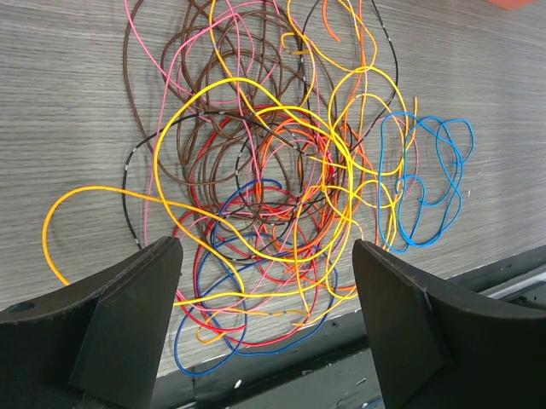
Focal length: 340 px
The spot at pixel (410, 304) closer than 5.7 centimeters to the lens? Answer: No.
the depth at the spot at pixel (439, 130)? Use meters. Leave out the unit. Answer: 0.359
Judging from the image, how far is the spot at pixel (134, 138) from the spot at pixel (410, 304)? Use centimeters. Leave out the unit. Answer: 18.6
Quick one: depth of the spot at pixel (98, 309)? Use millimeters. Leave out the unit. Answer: 77
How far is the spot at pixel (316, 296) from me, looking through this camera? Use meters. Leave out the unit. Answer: 0.273
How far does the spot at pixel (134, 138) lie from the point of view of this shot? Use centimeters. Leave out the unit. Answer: 20.9
